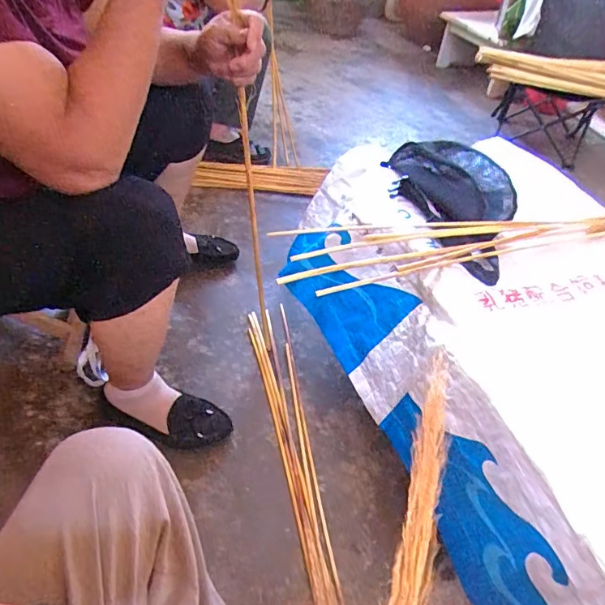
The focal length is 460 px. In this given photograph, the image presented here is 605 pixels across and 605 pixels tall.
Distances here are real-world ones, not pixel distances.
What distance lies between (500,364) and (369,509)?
33.4 centimetres

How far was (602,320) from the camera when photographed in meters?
0.673

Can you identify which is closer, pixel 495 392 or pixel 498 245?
pixel 495 392

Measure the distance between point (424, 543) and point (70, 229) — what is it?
569 millimetres

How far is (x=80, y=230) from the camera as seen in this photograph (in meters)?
0.633

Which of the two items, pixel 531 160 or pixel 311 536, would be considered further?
pixel 531 160

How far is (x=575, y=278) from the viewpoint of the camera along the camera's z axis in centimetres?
72.8

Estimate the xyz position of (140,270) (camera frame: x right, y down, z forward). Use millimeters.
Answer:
(-249, -49, 715)

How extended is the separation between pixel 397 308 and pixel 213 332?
0.445 m

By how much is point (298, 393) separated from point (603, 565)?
0.560 meters

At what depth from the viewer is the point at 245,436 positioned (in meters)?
0.840

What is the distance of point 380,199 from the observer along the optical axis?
2.923ft

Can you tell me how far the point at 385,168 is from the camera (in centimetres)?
90.9

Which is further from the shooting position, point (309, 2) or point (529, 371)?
point (309, 2)

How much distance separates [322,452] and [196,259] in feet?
1.840

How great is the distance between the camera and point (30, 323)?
35.91 inches

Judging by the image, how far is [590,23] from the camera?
135.2 centimetres

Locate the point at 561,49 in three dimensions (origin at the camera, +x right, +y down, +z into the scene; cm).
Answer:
(80.1, -78.4, 143.6)

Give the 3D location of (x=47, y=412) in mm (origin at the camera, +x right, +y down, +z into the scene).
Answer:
(-462, 199, 842)

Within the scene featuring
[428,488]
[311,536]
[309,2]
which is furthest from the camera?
[309,2]

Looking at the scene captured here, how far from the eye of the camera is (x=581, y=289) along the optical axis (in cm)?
71.5

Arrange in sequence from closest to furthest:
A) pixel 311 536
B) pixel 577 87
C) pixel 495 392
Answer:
pixel 495 392 < pixel 311 536 < pixel 577 87

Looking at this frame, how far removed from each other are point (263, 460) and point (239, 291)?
43.0cm
